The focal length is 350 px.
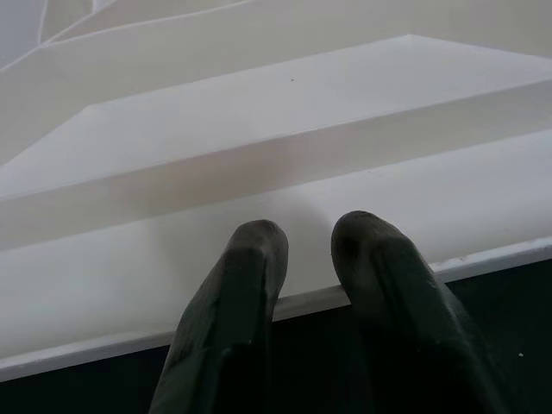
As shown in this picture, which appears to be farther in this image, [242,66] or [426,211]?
[242,66]

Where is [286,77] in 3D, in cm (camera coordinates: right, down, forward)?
(0.3, -7.0, 19.2)

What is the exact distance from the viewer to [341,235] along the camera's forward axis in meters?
0.089

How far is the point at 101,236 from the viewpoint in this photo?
141mm

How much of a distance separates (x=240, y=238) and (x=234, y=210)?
0.061 meters

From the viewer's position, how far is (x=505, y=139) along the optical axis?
0.480ft

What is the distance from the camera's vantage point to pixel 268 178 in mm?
140

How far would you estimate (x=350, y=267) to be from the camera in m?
0.084

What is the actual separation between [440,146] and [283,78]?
0.092 m

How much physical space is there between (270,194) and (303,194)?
0.52 inches

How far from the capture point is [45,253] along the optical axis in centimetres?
14.0

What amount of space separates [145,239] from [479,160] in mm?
138

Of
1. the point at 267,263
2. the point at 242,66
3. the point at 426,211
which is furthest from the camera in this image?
the point at 242,66

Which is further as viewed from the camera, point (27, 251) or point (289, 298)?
point (27, 251)

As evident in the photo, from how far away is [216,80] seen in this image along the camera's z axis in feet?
0.644

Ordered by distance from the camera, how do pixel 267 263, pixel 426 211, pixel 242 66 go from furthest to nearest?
1. pixel 242 66
2. pixel 426 211
3. pixel 267 263

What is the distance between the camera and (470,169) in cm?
14.1

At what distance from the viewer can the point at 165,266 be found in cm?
12.9

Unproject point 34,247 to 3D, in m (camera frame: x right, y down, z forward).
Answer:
(-0.100, 0.017, 0.142)

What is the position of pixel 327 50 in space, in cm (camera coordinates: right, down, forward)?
(2.7, -8.9, 20.2)

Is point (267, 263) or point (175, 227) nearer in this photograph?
point (267, 263)

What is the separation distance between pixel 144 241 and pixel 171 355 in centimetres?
8.3

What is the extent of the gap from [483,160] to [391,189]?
0.041 meters
